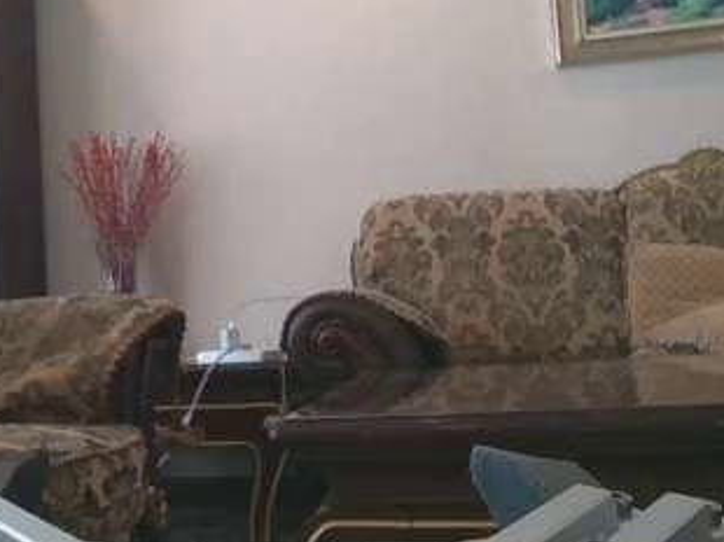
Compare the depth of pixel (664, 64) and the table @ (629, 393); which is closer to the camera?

the table @ (629, 393)

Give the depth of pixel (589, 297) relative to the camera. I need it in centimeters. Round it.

roughly 261 cm

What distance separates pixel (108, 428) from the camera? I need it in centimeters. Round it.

roughly 144 cm

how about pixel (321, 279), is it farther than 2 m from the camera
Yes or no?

yes

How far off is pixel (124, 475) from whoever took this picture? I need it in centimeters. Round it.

roughly 135 cm

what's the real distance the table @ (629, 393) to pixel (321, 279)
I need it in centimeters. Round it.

roughly 209 cm

